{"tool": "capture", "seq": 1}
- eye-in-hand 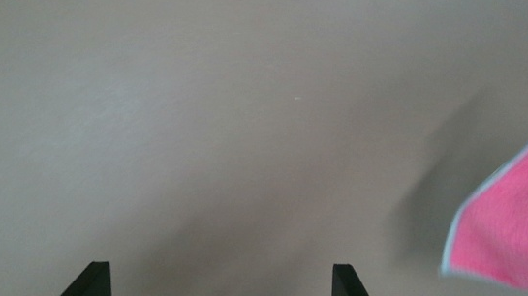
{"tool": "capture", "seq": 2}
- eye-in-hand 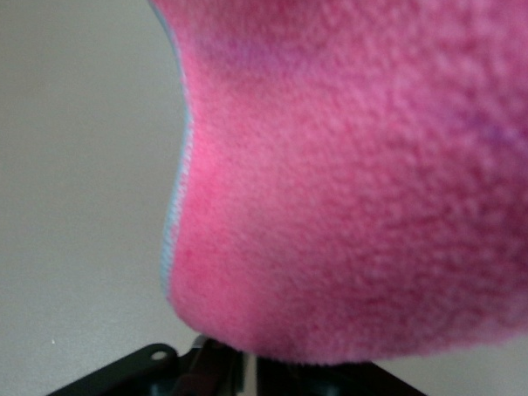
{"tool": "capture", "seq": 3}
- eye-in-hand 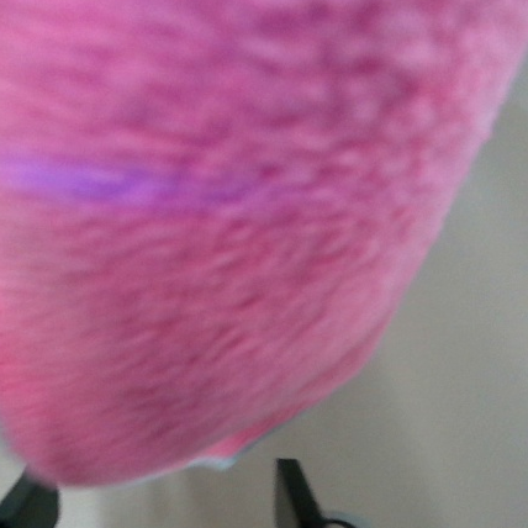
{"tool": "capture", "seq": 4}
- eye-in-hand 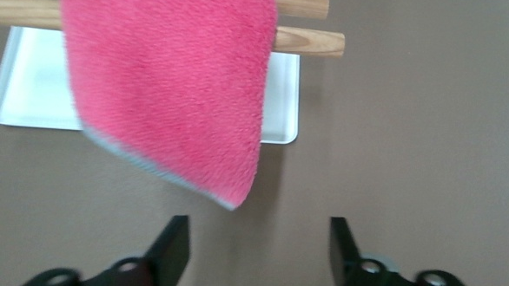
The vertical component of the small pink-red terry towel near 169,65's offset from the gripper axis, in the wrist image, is 8.0 centimetres up.
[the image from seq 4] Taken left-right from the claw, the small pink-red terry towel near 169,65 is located 4.1 centimetres to the left.
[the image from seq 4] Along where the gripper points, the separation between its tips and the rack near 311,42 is 1.4 centimetres.
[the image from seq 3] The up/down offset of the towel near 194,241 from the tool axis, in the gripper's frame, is 7.9 centimetres up.
